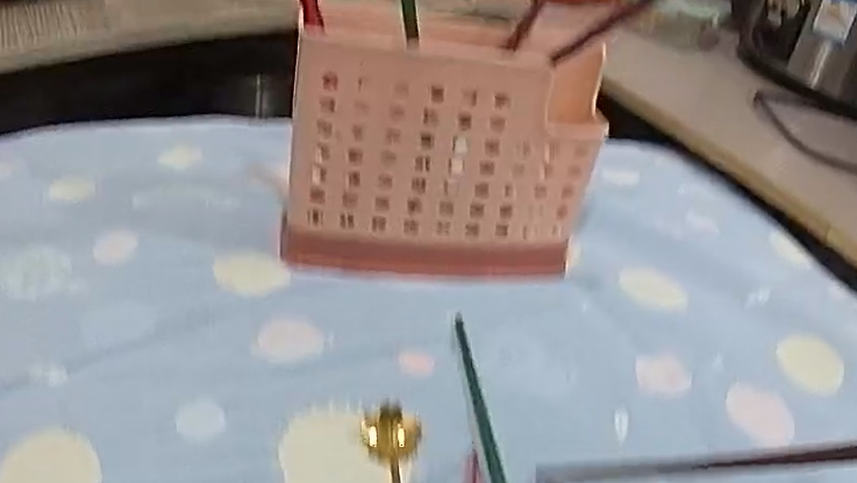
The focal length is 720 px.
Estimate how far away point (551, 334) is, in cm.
42.5
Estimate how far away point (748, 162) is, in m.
0.636
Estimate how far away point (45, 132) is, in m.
0.501
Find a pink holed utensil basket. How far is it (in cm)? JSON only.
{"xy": [443, 156], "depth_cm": 39.7}
